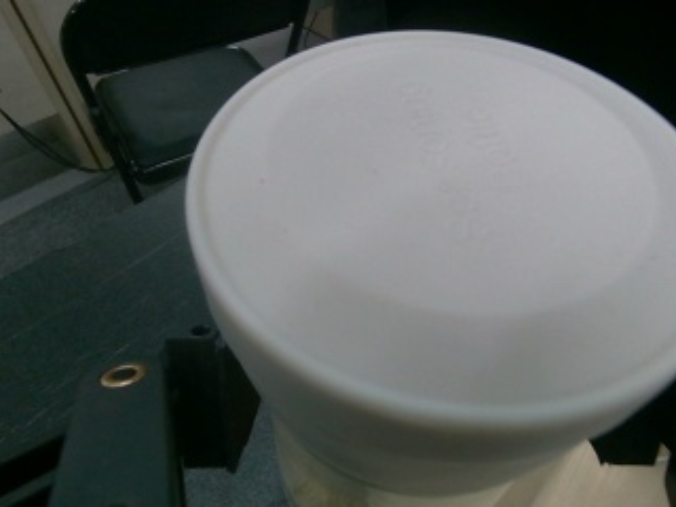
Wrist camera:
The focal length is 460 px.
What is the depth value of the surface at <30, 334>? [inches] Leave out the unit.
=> 8.4
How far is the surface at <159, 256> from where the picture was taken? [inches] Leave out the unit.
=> 9.4
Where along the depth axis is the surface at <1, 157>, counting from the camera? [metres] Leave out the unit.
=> 1.544
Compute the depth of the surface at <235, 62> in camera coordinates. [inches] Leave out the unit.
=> 46.4
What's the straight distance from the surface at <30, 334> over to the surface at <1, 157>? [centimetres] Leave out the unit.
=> 168.1
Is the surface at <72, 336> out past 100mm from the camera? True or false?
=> true
